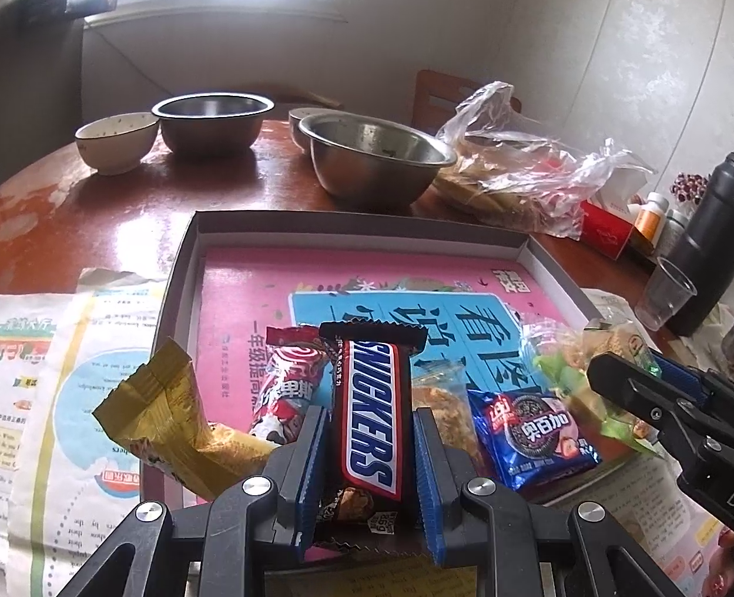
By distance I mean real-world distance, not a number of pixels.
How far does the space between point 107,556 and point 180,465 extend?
0.137 ft

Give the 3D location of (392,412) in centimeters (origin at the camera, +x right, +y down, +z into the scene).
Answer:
(0.8, 3.7, 11.4)

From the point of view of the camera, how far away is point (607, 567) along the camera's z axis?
43 millimetres

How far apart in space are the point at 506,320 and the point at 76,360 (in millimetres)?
302

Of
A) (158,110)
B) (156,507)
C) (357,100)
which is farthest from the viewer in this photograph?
(357,100)

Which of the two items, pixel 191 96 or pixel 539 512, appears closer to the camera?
pixel 539 512

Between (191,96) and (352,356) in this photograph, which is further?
(191,96)

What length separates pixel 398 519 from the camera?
96 millimetres

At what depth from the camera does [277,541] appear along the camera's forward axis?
0.063 meters

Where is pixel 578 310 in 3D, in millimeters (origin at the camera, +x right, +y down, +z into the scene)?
(182, 8, 276)

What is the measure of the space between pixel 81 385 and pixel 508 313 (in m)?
0.302

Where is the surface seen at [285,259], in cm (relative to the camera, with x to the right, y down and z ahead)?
(-5.9, -2.9, 26.0)

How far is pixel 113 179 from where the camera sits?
341 mm

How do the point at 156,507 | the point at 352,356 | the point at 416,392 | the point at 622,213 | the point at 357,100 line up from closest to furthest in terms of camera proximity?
1. the point at 156,507
2. the point at 352,356
3. the point at 416,392
4. the point at 622,213
5. the point at 357,100

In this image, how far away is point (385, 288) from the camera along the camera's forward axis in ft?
0.856

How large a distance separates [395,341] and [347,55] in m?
1.296

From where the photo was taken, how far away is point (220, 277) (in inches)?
9.05

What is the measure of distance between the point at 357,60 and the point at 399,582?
4.557 ft

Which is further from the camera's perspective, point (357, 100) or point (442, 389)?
point (357, 100)

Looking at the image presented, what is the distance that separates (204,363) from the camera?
0.178 metres

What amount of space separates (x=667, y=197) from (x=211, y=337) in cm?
101.3

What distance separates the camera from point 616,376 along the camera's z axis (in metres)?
0.128

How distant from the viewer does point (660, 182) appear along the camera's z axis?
681 millimetres
